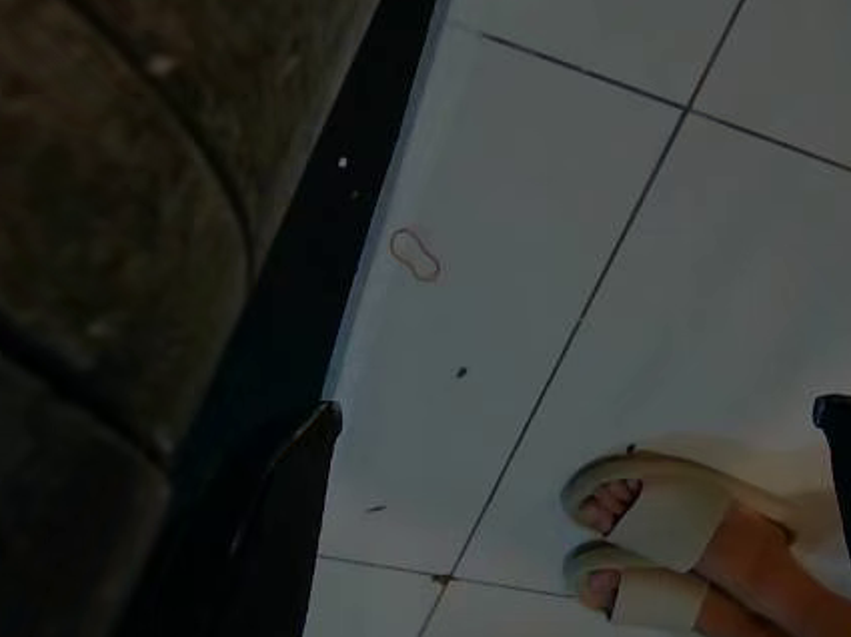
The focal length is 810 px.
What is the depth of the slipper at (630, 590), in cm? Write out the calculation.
Real size ≈ 7.4 cm
Endpoints: (618, 624), (642, 559)
Size in the image = √((642 - 618)² + (624 - 559)²) = 69 px
Distance = focal length × real size / size in the image = 810 × 7.4 / 69 = 86.9 cm
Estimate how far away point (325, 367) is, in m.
0.692
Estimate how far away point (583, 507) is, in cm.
78.8
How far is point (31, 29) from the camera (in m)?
0.085
